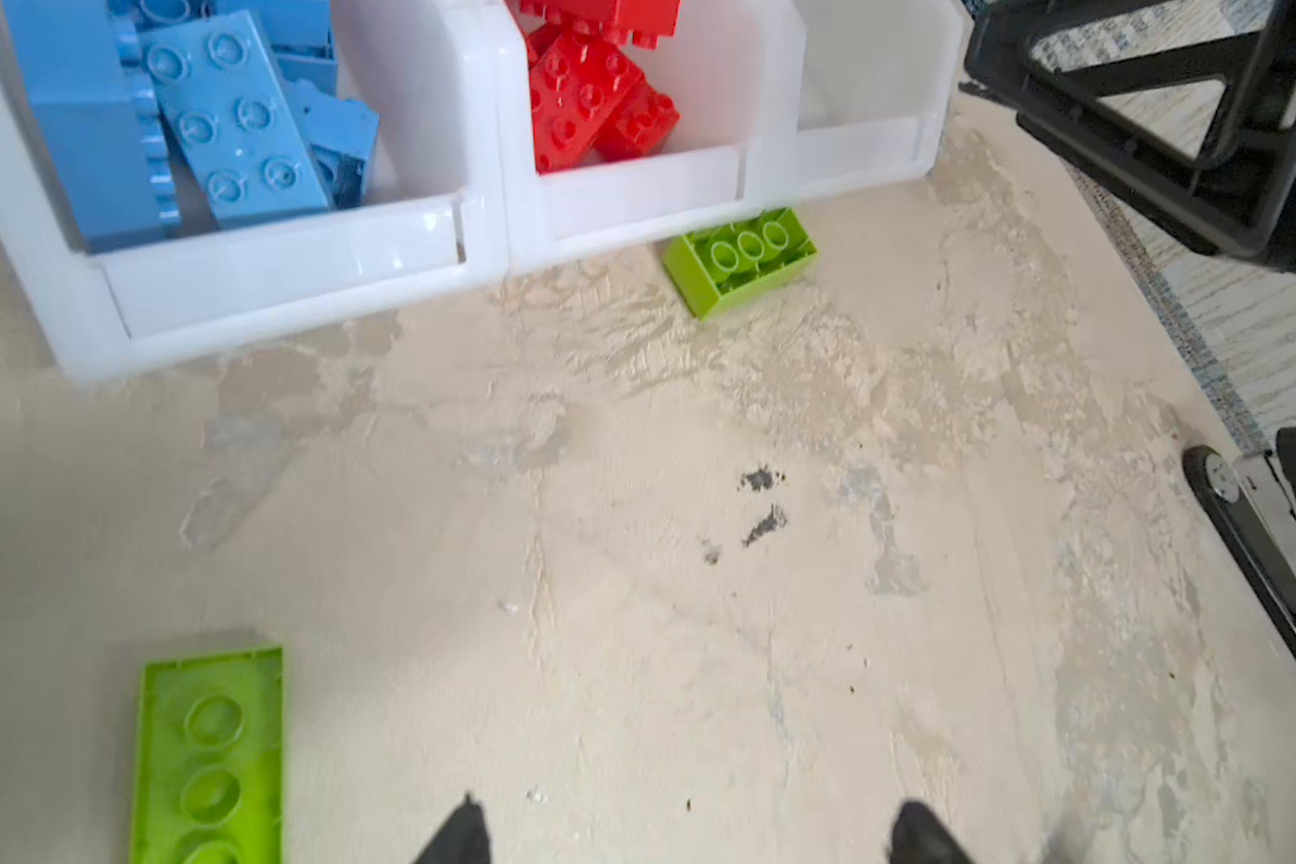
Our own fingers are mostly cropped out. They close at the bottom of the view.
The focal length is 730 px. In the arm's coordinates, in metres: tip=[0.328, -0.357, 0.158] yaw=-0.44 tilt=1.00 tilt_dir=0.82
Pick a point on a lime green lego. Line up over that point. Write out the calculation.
Lime green lego: pixel (204, 843)
Where the gripper would land: (466, 824)
Error right in the image ~ -0.063 m
Error up in the image ~ -0.002 m
Image right, in the arm's axes = (cos(yaw), sin(yaw)) = (cos(-0.44), sin(-0.44)) = (0.905, -0.426)
Image up, in the arm's axes = (-sin(yaw), cos(yaw)) = (0.426, 0.905)
Move = error right * image right + error up * image up = -0.063 * (0.905, -0.426) + (-0.002) * (0.426, 0.905) = (-0.058, 0.025) m
Goal = tip + move = (0.328, -0.357) + (-0.058, 0.025) = (0.270, -0.332) m
Distance to move = sqrt((-0.058)**2 + 0.025**2) = 0.063 m
Lined up already (within 0.02 m)? 0.063 >= 0.02, so no
